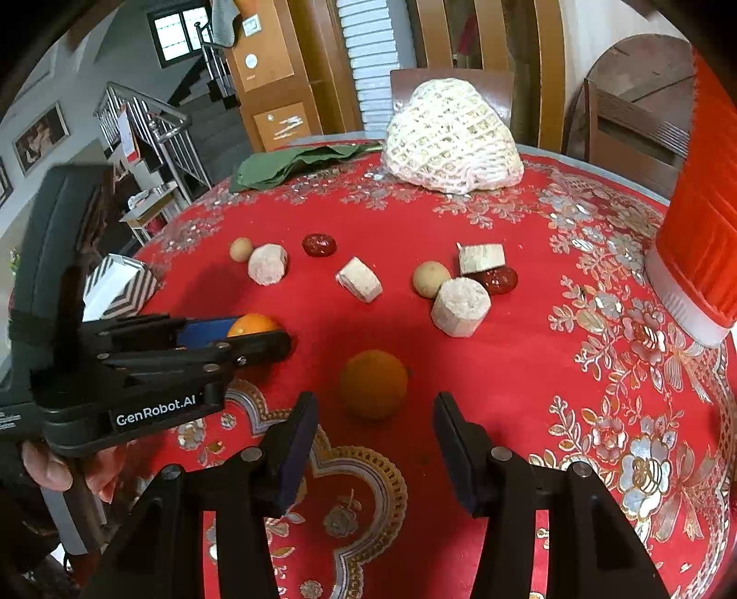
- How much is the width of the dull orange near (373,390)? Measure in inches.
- 1.3 inches.
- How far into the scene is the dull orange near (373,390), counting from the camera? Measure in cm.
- 12.6 centimeters.
